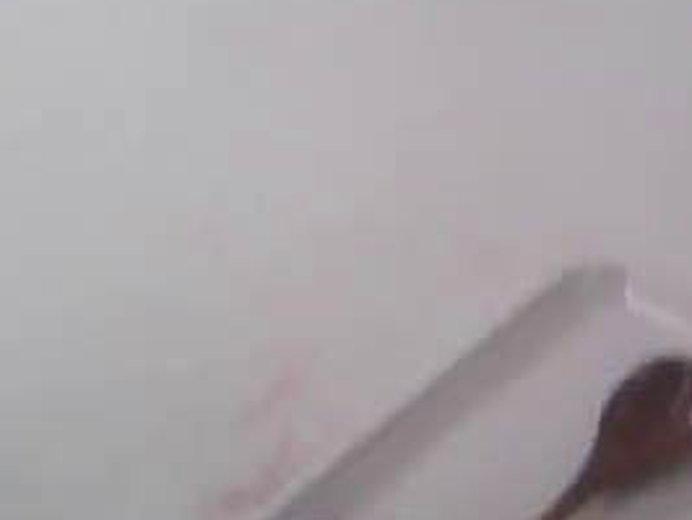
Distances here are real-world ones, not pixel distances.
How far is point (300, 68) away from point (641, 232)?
About 9.0 inches apart.
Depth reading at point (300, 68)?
29.2 inches or so.
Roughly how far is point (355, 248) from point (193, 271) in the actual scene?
Close to 3.1 inches.
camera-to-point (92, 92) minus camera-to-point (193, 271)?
About 4.6 inches further away.
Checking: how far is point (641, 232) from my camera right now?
Roughly 24.5 inches.
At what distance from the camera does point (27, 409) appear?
I'd say 22.3 inches.
